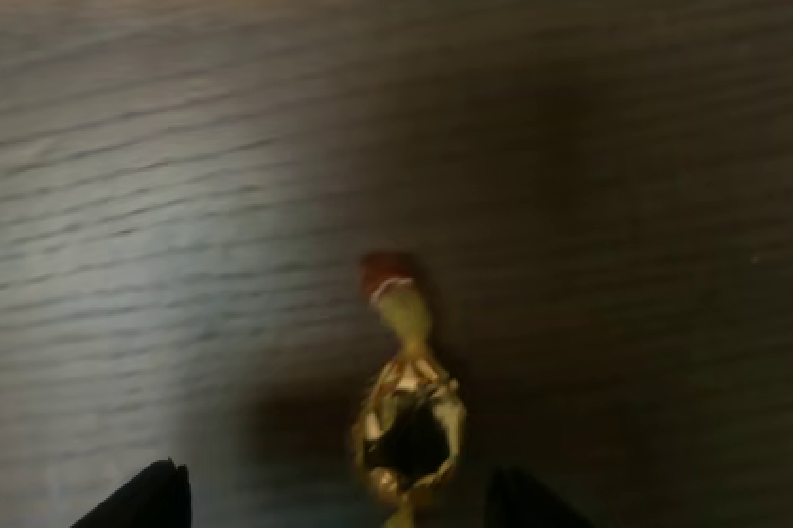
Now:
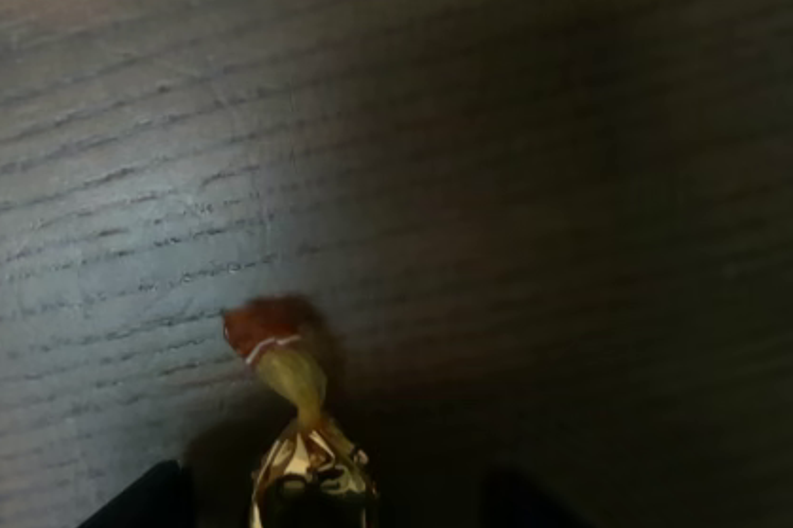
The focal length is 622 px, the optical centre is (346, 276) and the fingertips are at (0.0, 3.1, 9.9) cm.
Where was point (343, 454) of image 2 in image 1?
[442, 378]
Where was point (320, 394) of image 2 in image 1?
[426, 332]
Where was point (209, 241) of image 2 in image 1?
[334, 202]
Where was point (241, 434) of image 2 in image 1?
[341, 378]
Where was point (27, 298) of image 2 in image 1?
[176, 238]
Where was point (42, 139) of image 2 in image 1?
[204, 108]
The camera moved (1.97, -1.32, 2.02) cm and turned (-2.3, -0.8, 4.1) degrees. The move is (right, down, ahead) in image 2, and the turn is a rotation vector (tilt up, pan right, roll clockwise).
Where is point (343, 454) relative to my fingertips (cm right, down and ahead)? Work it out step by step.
Same point in image 1: (442, 378)
Lens distortion: small
Corrected for the turn = (442, 378) rotated by (2.3, 0.8, -4.1) degrees = (456, 345)
Shift in x = 456 - 343 = 113 px
Pixels from centre = 456 - 346 = 110 px
Depth = (focal length * move right - pixels from centre * move ahead) / shift = (622 * 1.97 - 110 * 2.02) / 113 = (1225.34 - 222.2) / 113 = 1003.14 / 113 = 8.9 cm
Right of the camera = (x - centre x) * depth / focal length = (343 - 346) * 8.9 / 622 = 0.0 cm
Down from the camera = (y - centre y) * depth / focal length = (454 - 276) * 8.9 / 622 = 2.5 cm
From the fingertips = (right, down, depth) - fingertips = (0.0, 2.5, 8.9) - (0.0, 3.1, 9.9) = (0.0, -0.6, -1.0) cm
Is that point where the fingertips would close? yes
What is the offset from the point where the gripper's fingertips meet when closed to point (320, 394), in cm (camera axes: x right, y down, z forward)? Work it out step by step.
Same point in image 1: (426, 332)
Lens distortion: small
Corrected for the turn = (426, 332) rotated by (2.3, 0.8, -4.1) degrees = (438, 301)
Shift in x = 438 - 320 = 118 px
Pixels from centre = 438 - 346 = 92 px
Depth = (focal length * move right - pixels from centre * move ahead) / shift = (622 * 1.97 - 92 * 2.02) / 118 = (1225.34 - 185.84) / 118 = 1039.5 / 118 = 8.8 cm
Right of the camera = (x - centre x) * depth / focal length = (320 - 346) * 8.8 / 622 = -0.4 cm
Down from the camera = (y - centre y) * depth / focal length = (394 - 276) * 8.8 / 622 = 1.7 cm
From the fingertips = (right, down, depth) - fingertips = (-0.4, 1.7, 8.8) - (0.0, 3.1, 9.9) = (-0.4, -1.4, -1.1) cm
Is that point where the fingertips would close? maybe
